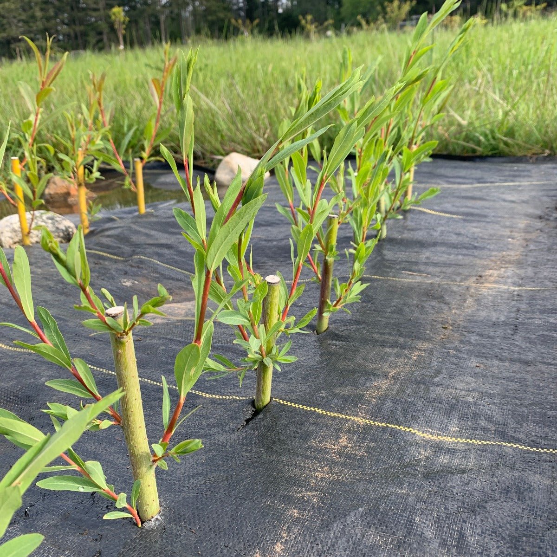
Prompt: Which is more close to camera, the gray rock at (233, 167) or the yellow marker stake at (20, 202)?
Response: the yellow marker stake

Prompt: In terms of distance to the camera, which is greater: the green leaf at (231, 231) or the surface at (547, 115)?
Response: the surface at (547, 115)

Prompt: Depth estimate for the surface at (229, 143), please. Give it in centimeters. Round it. Say it as you would aloud.
Response: two hundred thirty-five centimetres

Prompt: how far away is the gray rock at (233, 167) from the green leaf at (231, 231)
Give it in centimeters. Round it. Say it as you would aloud.
Response: one hundred forty-eight centimetres

Prompt: The surface at (422, 269) nearer to the lens than the surface at (137, 430)?
Response: no

Prompt: Estimate the true distance between the surface at (229, 143) and the yellow marker stake at (20, 202). Give it in centimeters. Round it. Say it as you would aloud.
Response: one hundred seven centimetres

